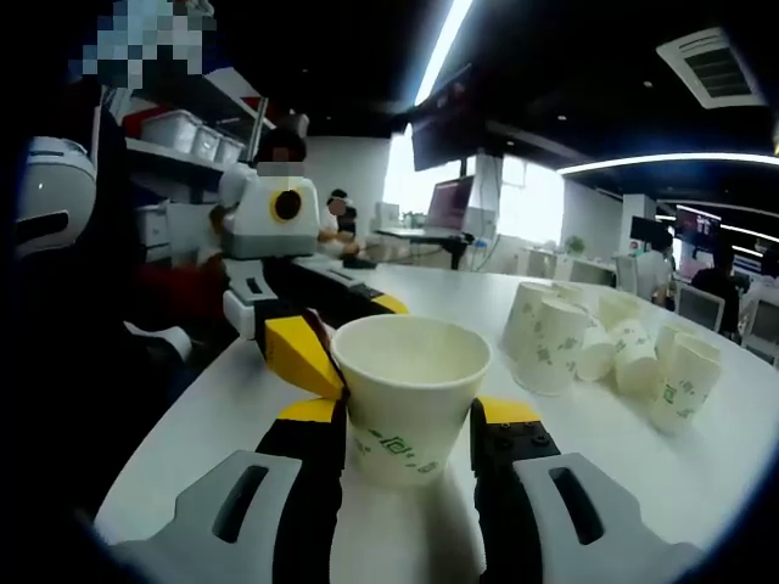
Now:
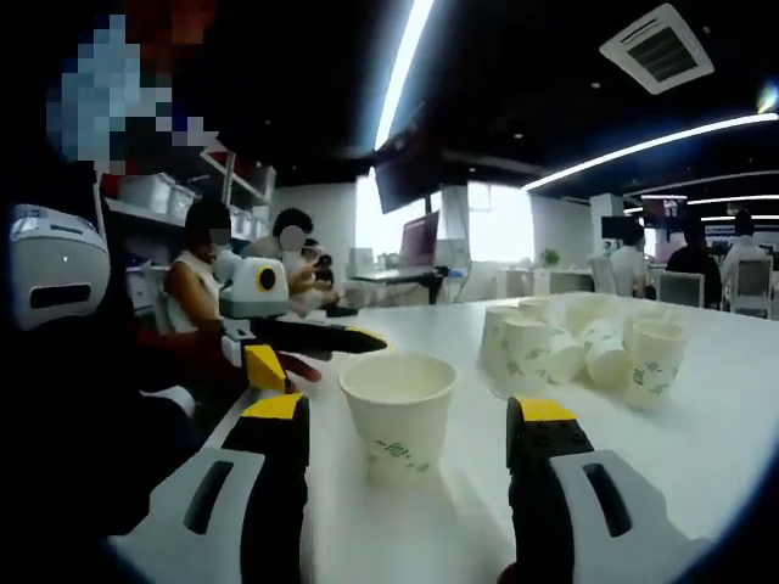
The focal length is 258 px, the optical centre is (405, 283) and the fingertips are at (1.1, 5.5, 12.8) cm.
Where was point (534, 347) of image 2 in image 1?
[569, 336]
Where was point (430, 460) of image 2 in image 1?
[437, 458]
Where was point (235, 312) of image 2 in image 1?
[242, 249]
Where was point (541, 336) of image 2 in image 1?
[577, 325]
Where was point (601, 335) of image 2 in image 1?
[636, 337]
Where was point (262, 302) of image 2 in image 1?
[278, 236]
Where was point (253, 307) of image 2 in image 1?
[266, 242]
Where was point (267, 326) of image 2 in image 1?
[281, 272]
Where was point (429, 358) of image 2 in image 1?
[454, 330]
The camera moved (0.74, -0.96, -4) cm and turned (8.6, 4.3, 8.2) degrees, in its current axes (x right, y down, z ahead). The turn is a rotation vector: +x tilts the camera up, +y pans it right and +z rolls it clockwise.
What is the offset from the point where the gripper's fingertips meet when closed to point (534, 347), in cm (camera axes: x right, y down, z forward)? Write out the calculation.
In image 1: (569, 336)
Lens distortion: too large to triangulate
Depth by eye ≈ 23.6 cm
Right of the camera ≈ 13.3 cm
Down from the camera ≈ 6.6 cm
Offset = (right, down, depth) - fingertips = (13.3, 6.6, 23.6) - (1.1, 5.5, 12.8) = (12.2, 1.1, 10.8) cm
Between the fingers? no
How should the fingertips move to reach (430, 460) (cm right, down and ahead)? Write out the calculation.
In image 1: (437, 458)
Lens distortion: too large to triangulate
Depth by eye ≈ 13.4 cm
Right of the camera ≈ 1.6 cm
Down from the camera ≈ 11.2 cm
Offset = (right, down, depth) - fingertips = (1.6, 11.2, 13.4) - (1.1, 5.5, 12.8) = (0.5, 5.7, 0.6) cm
Between the fingers? no
